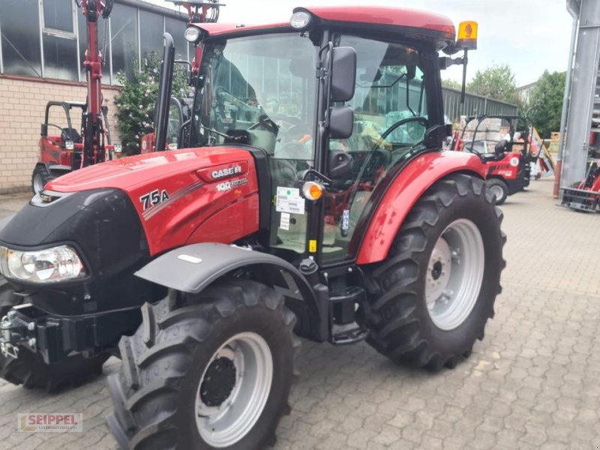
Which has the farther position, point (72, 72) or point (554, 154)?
point (554, 154)

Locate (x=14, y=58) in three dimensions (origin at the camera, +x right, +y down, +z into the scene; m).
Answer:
(-6.55, -3.83, 12.67)

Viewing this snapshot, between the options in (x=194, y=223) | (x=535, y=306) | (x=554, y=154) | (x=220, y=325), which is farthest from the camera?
(x=554, y=154)

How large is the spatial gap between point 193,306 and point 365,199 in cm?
150

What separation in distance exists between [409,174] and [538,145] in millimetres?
17274

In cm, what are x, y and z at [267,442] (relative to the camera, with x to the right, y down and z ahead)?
(-17, 111, 282)

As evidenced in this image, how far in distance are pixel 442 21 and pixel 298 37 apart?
1079 mm

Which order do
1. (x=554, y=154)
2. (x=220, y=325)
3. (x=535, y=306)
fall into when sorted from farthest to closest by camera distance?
(x=554, y=154), (x=535, y=306), (x=220, y=325)

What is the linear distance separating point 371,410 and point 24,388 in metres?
2.20

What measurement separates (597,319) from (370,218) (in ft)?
9.18

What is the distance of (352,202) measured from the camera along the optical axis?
3.51 metres

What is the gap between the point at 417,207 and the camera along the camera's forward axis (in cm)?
362

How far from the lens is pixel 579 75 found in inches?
513

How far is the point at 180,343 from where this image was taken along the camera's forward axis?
2.38 meters

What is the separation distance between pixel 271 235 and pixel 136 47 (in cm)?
1374

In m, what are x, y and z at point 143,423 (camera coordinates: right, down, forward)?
(-0.66, 0.84, 2.34)

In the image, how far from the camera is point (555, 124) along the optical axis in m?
33.5

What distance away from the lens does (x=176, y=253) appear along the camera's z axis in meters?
2.69

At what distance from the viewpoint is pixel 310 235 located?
3271 mm

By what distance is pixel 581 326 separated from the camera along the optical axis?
480 cm

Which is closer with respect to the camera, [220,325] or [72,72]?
[220,325]

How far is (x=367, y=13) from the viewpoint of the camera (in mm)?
3188

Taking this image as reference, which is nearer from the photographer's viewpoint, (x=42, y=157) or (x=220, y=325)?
(x=220, y=325)
